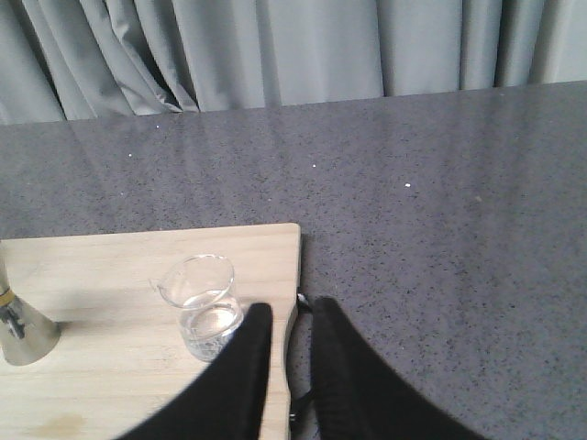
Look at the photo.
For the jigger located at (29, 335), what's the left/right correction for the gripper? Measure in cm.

Around 19.3 cm to the left.

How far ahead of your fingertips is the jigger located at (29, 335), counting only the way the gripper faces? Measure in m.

0.182 m forward.

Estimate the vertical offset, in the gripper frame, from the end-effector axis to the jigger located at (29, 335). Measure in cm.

The gripper should go 13.1 cm down.

